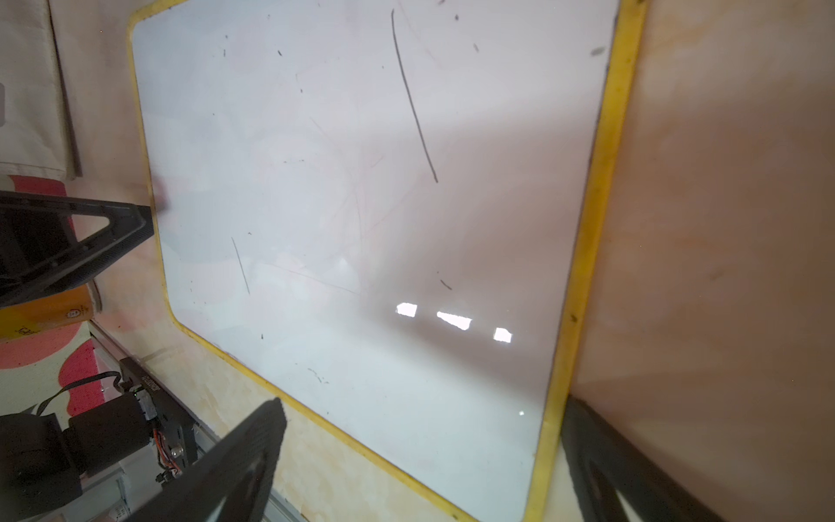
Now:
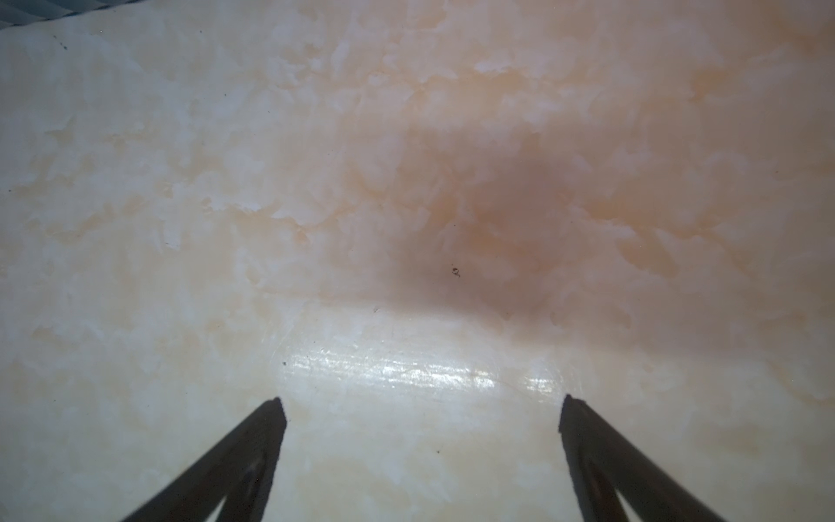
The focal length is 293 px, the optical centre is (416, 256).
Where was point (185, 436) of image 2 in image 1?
[344, 403]
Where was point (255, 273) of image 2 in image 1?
[442, 188]
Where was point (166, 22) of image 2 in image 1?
out of view
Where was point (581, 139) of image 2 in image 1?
out of view
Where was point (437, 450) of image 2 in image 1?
out of view
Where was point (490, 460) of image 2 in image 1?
out of view
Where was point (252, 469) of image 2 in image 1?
on the gripper
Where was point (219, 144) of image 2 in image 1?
out of view
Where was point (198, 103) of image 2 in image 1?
out of view
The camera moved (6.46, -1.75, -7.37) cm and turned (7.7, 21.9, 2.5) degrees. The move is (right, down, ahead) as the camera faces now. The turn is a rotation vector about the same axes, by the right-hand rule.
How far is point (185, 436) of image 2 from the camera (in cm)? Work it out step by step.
In image 1: (344, 403)
Lens distortion: small, but non-square pixels can throw off triangulation
Estimated depth: about 19.1 cm
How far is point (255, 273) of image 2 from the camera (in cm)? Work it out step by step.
In image 1: (442, 188)
Lens distortion: small
Without the rotation = (442, 188) rotated by (-7.7, -21.9, -2.5) degrees = (326, 228)
Parallax in x = 326 - 255 = 71 px
Pixels from centre = 326 - 416 = -90 px
Depth = (focal length * move right - pixels from centre * move ahead) / parallax = (293 * 6.46 - (-90) * (-7.37)) / 71 = (1892.78 - 663.3) / 71 = 1229.48 / 71 = 17.3 cm
